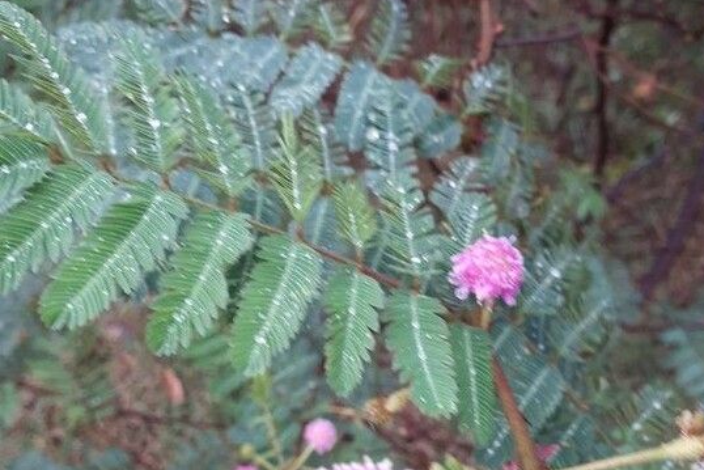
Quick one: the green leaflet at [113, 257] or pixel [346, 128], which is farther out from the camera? Probably pixel [346, 128].
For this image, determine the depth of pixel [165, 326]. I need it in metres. 0.188 metres.
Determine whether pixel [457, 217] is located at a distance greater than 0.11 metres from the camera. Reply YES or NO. YES
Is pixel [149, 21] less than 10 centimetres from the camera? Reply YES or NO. NO
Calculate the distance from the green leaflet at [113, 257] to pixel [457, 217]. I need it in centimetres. Best guess: 6.0 centimetres.
